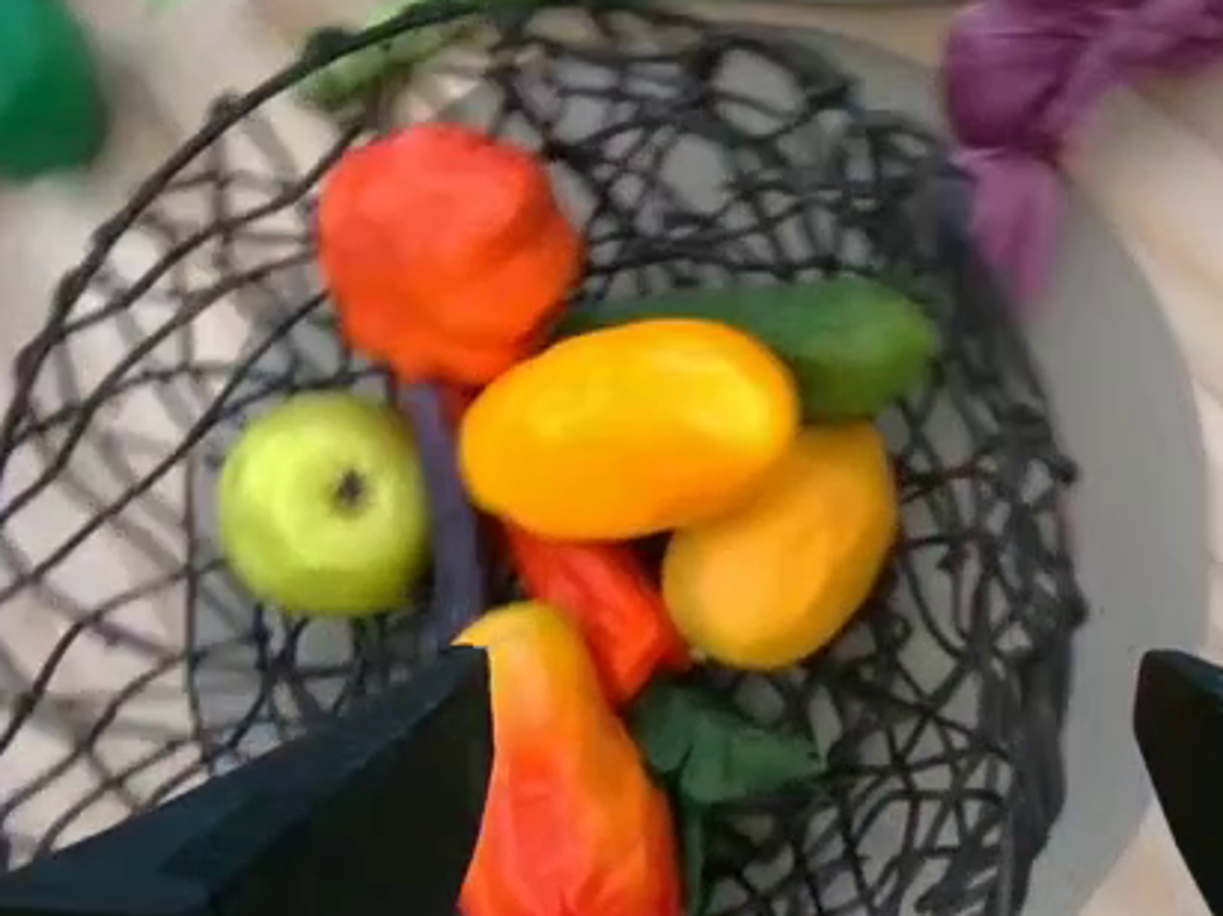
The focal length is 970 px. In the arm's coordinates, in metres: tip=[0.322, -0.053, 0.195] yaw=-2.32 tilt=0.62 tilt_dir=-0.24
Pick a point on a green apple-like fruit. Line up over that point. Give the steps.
Green apple-like fruit: at (328, 501)
Where the gripper would land: (972, 694)
Offset right in the picture ~ -0.185 m
Offset up in the picture ~ 0.057 m
Picture right, in the arm's axes = (cos(yaw), sin(yaw)) = (cos(-2.32), sin(-2.32)) = (-0.681, -0.732)
Picture up, in the arm's axes = (-sin(yaw), cos(yaw)) = (0.732, -0.681)
Move = offset right * picture right + offset up * picture up = -0.185 * (-0.681, -0.732) + 0.057 * (0.732, -0.681) = (0.168, 0.097) m
New position = tip + move = (0.322, -0.053) + (0.168, 0.097) = (0.490, 0.044) m
Length of the move = sqrt(0.168**2 + 0.097**2) = 0.194 m
Lined up to begin with (within 0.02 m)? 0.194 >= 0.02, so no
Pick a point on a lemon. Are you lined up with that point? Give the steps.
Lemon: at (629, 426)
Where the gripper would land: (972, 694)
Offset right in the picture ~ -0.074 m
Offset up in the picture ~ 0.064 m
Picture right, in the arm's axes = (cos(yaw), sin(yaw)) = (cos(-2.32), sin(-2.32)) = (-0.681, -0.732)
Picture up, in the arm's axes = (-sin(yaw), cos(yaw)) = (0.732, -0.681)
Move = offset right * picture right + offset up * picture up = -0.074 * (-0.681, -0.732) + 0.064 * (0.732, -0.681) = (0.097, 0.011) m
New position = tip + move = (0.322, -0.053) + (0.097, 0.011) = (0.419, -0.042) m
Length of the move = sqrt(0.097**2 + 0.011**2) = 0.098 m
Lined up (within 0.02 m)? 0.098 >= 0.02, so no
